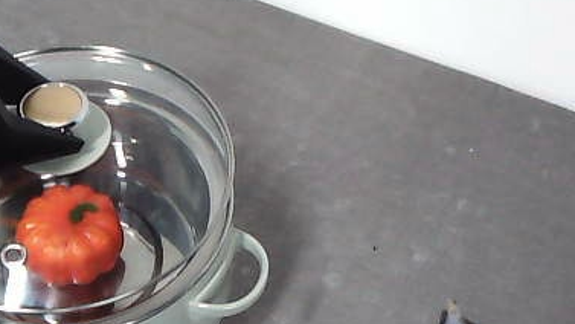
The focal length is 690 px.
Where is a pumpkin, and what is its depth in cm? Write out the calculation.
Position in the image: (69, 231)
Edges: (16, 239), (122, 231)
Span in pixels = √((122 - 16)² + (239 - 231)²) = 106 px
Physical span ≈ 7.9 cm
Depth = focal length × physical span / span in pixels = 690 × 7.9 / 106 = 51.4 cm
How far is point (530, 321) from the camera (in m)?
0.597
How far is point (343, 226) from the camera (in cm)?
65.2
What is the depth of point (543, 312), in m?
0.603
